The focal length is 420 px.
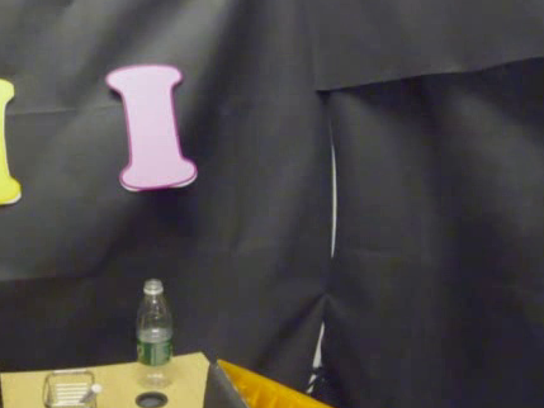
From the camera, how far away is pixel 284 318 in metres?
1.05

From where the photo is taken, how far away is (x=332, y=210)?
1.09 m

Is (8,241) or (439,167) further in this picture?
(439,167)

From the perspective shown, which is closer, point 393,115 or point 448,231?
point 448,231

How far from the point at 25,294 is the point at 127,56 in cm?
65.4

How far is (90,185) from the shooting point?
0.79m

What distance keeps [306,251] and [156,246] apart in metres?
0.40

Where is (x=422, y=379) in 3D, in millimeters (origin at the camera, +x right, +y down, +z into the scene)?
(388, 417, 803)

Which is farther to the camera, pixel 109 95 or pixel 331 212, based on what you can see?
pixel 331 212

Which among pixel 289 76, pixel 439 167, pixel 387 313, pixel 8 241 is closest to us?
pixel 8 241

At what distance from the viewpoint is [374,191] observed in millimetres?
964

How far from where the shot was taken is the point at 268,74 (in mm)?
1013

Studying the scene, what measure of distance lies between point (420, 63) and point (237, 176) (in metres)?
0.53

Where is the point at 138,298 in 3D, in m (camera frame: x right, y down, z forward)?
(-0.286, 0.240, 0.848)

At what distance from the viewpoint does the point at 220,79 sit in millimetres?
945

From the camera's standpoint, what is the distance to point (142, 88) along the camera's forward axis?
848 millimetres

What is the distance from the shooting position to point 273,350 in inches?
41.17

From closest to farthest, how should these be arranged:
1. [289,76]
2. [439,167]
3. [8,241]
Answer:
[8,241] < [439,167] < [289,76]

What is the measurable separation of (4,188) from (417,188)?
88.1 cm

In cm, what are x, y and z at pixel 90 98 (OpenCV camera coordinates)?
(-37.8, -26.8, 79.8)

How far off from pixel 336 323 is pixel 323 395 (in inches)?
10.18

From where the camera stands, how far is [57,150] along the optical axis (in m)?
0.76

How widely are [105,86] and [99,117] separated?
0.276 ft
